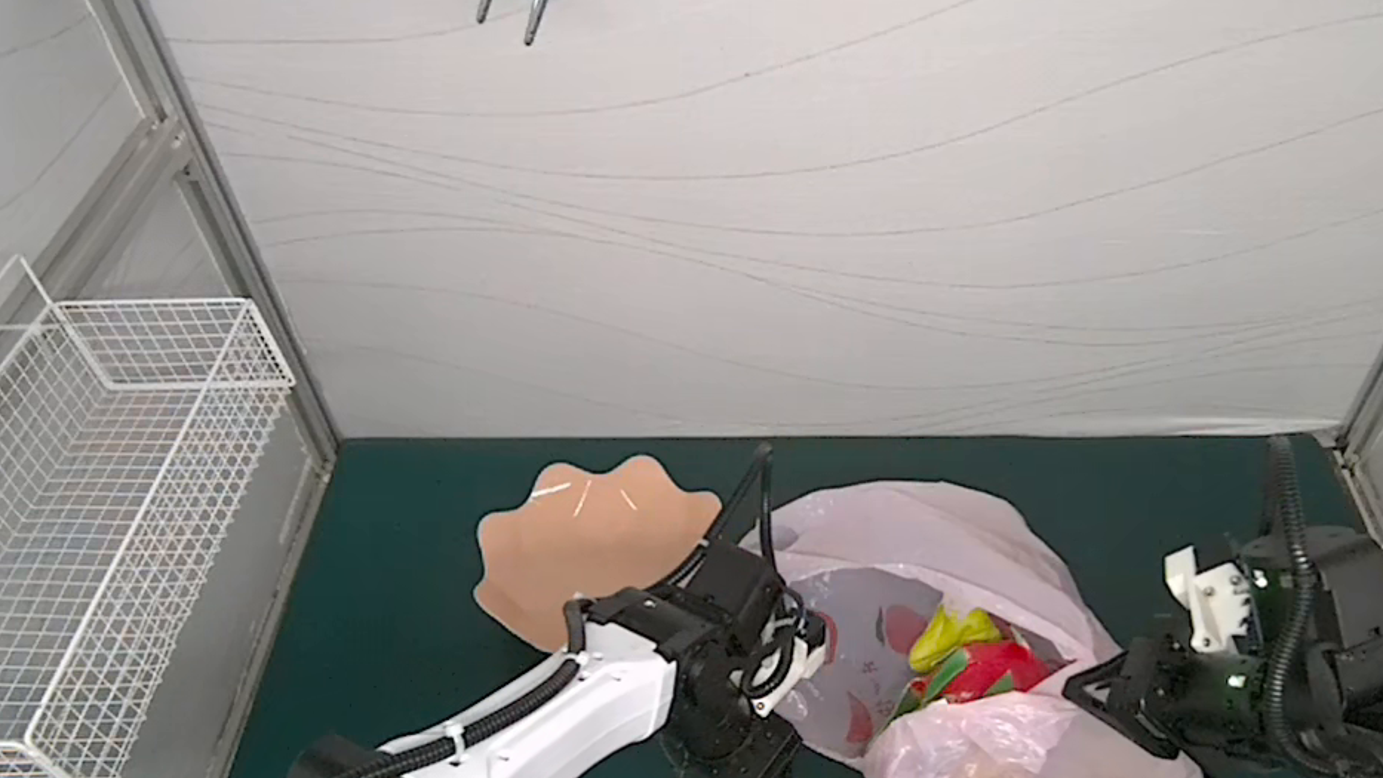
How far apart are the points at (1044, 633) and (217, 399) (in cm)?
58.5
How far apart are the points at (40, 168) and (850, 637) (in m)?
0.751
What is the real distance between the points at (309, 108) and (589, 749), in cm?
70.4
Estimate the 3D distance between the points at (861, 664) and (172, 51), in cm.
81.0
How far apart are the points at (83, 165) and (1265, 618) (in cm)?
93.3
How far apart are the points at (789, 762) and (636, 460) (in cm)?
44.5
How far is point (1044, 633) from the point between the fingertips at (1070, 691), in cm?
4.5
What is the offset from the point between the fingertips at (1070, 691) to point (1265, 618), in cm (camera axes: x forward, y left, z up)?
-16.2, -6.4, 6.2
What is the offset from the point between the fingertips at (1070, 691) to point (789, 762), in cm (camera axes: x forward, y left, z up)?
7.5, 19.4, -6.4
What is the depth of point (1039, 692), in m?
0.754
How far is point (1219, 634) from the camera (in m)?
0.679
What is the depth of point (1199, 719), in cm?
63.4
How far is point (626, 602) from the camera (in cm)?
67.2
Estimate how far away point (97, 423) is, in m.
0.803
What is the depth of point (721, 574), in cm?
74.1
